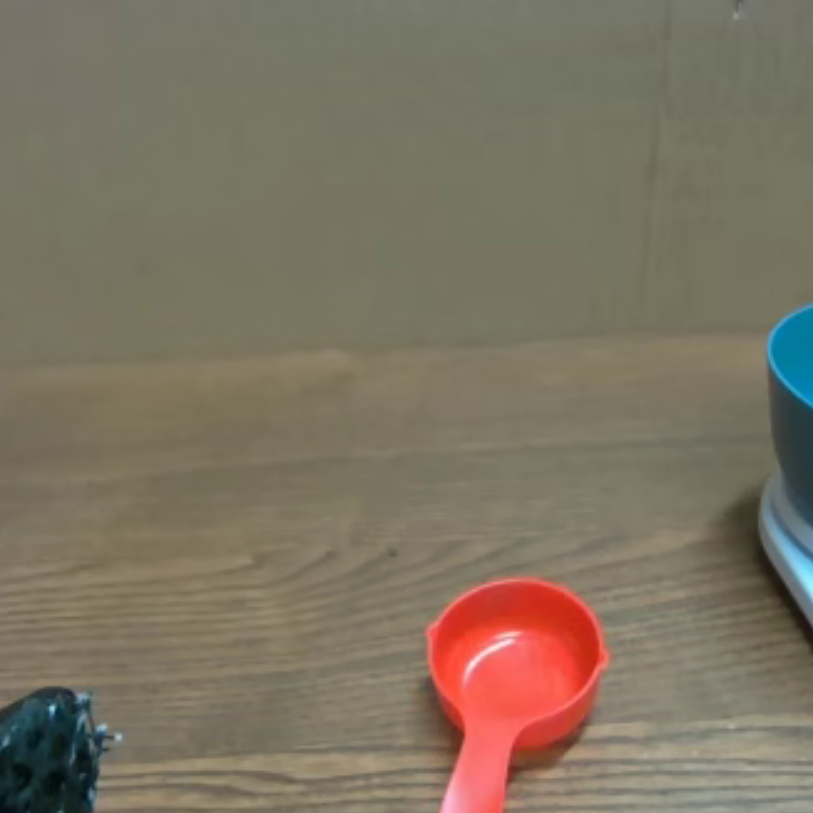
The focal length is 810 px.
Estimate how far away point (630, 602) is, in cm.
35.9
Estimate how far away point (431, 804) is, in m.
0.274
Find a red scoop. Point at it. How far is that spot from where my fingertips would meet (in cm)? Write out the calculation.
Where the fingertips would meet: at (480, 736), depth ≈ 9.5 cm
Red scoop: at (515, 637), depth ≈ 32.1 cm
Ahead = object depth - fingertip depth = 32.1 - 9.5 = 22.6 cm
Right of the fingertips ≈ 1.2 cm
Down from the fingertips ≈ 4.1 cm
Straight-line distance = √(ahead² + right² + down²) = √(22.6² + 1.2² + 4.1²) = 23.0 cm
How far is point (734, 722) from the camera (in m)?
0.301
